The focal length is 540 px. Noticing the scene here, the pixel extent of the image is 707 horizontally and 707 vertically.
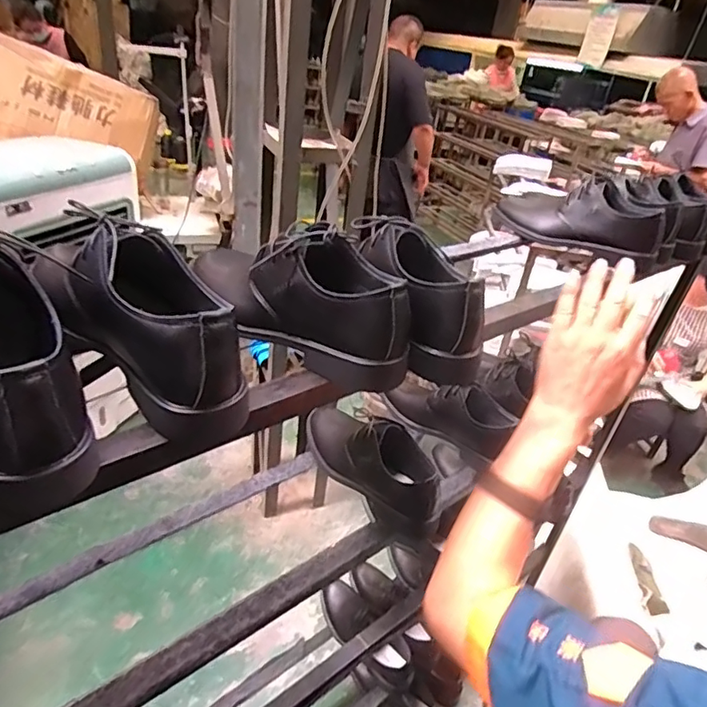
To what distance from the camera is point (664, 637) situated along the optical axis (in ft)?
4.59

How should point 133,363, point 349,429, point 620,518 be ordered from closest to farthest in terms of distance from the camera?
point 133,363 < point 349,429 < point 620,518

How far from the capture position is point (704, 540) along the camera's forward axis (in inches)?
71.19

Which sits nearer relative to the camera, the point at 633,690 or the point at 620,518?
the point at 633,690

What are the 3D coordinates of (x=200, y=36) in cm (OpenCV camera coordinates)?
(-65.8, -136.1, 230.2)

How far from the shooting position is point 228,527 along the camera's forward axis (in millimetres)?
2023

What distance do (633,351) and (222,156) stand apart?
6.831 feet

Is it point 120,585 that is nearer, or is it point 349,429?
point 349,429

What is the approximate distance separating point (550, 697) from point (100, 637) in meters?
1.61

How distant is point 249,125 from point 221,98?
0.38 metres

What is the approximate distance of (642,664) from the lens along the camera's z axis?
42.9 cm

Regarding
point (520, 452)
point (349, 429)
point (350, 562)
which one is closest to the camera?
point (520, 452)

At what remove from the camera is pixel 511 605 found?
49.7 cm

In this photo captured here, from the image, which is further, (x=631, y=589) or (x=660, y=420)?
(x=660, y=420)

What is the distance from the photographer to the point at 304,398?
46.6cm

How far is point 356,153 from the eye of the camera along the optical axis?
1.36m

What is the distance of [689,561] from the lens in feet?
6.00

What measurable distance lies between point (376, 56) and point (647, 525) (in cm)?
183.4

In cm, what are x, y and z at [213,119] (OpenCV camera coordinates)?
(-63.7, -106.7, 244.6)

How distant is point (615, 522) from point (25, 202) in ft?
7.15

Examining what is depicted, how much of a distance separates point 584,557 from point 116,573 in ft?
4.92

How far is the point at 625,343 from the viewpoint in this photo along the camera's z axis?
54.1 centimetres

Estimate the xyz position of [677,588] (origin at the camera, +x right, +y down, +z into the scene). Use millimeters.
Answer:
(1015, 736, 1682)
